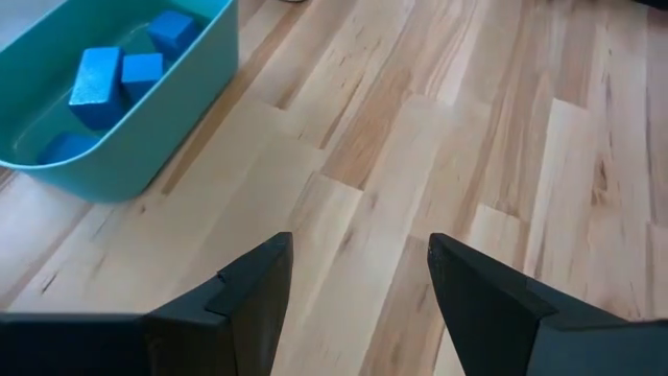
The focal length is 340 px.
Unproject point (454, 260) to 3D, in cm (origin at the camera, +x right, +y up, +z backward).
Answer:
(3.1, -1.8, -8.9)

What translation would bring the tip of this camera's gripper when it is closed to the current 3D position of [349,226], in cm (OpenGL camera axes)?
(-0.1, -0.7, -14.2)

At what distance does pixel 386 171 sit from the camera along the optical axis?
27.5cm

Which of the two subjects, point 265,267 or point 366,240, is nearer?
point 265,267

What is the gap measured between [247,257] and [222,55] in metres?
0.229

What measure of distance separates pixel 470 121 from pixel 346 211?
145 millimetres

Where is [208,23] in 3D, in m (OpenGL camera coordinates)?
(-0.116, 0.152, -0.305)

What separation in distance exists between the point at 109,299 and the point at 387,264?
188 mm

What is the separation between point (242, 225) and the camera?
0.247 meters

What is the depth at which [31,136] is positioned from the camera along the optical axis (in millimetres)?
263

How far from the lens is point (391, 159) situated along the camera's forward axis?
0.919 feet

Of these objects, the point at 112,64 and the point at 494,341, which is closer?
the point at 494,341

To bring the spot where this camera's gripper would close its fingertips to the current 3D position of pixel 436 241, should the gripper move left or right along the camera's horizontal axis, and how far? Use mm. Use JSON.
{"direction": "right", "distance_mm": 20}

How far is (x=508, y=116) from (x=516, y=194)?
81 mm

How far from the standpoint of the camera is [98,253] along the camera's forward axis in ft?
0.761

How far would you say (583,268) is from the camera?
0.248 metres

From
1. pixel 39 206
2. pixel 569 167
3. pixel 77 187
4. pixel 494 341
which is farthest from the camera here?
pixel 569 167

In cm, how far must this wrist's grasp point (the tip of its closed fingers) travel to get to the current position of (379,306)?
13.3

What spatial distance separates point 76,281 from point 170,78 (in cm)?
14.8

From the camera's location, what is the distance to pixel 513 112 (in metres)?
0.311

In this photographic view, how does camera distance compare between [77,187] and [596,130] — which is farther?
[596,130]

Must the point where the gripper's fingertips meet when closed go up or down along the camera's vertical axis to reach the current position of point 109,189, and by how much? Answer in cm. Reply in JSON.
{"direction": "up", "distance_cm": 2.0}

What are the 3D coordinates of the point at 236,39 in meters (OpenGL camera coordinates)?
(-0.082, 0.125, -0.276)

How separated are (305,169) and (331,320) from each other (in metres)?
0.115

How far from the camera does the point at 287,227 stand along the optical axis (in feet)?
0.816

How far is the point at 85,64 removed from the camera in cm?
26.3

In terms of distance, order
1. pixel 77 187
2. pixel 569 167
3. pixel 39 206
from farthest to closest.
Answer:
pixel 569 167
pixel 39 206
pixel 77 187
